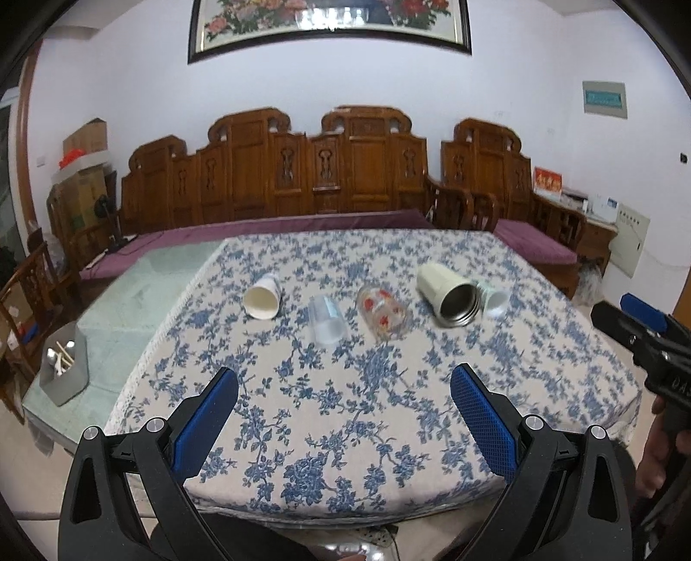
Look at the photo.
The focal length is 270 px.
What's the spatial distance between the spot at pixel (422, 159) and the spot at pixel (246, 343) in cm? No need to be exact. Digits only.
144
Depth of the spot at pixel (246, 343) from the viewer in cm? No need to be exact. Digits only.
43
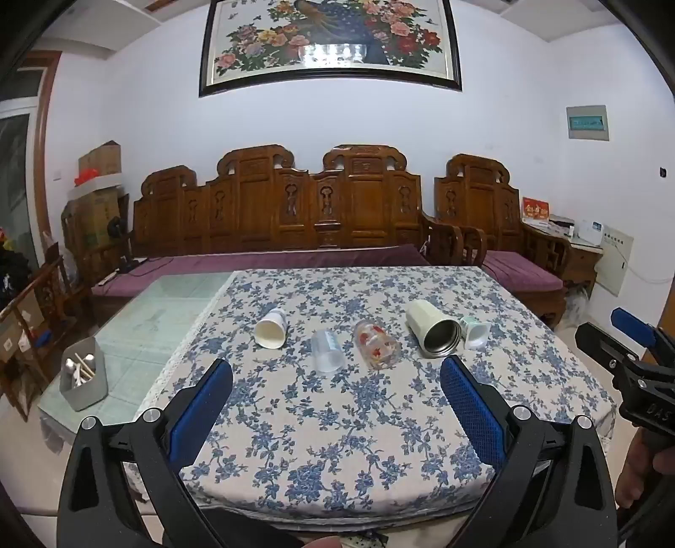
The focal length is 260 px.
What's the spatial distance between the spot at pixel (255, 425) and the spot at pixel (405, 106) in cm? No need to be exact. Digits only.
180
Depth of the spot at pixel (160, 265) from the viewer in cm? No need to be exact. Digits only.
140
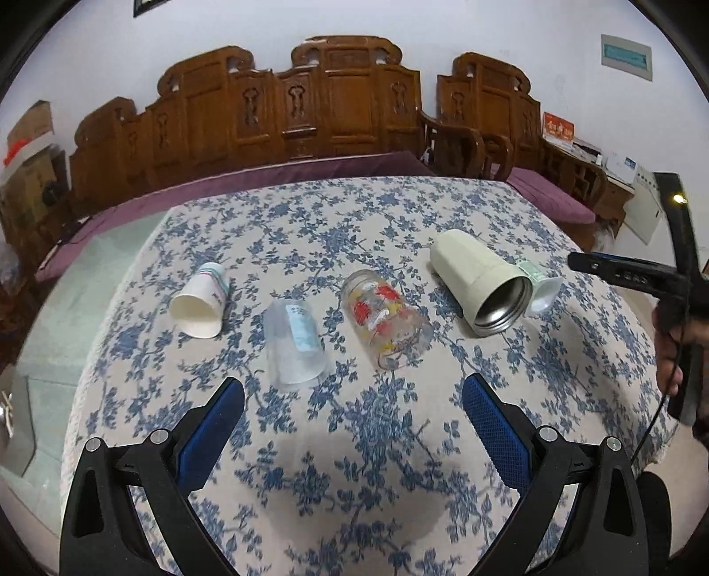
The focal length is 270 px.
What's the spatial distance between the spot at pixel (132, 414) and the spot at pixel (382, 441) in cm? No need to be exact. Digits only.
29
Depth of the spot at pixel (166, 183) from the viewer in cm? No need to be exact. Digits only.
107
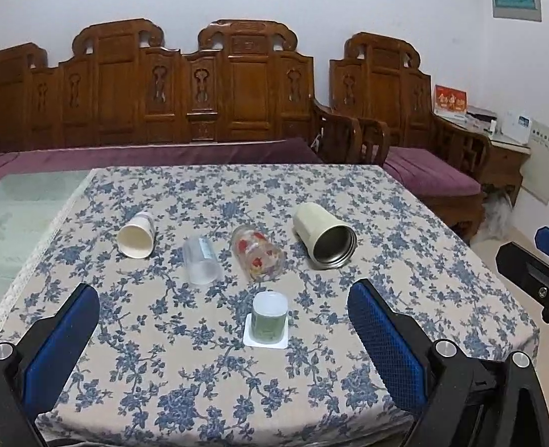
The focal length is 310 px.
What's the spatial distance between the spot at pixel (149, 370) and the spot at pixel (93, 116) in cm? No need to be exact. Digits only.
150
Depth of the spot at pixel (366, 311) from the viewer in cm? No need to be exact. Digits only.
11
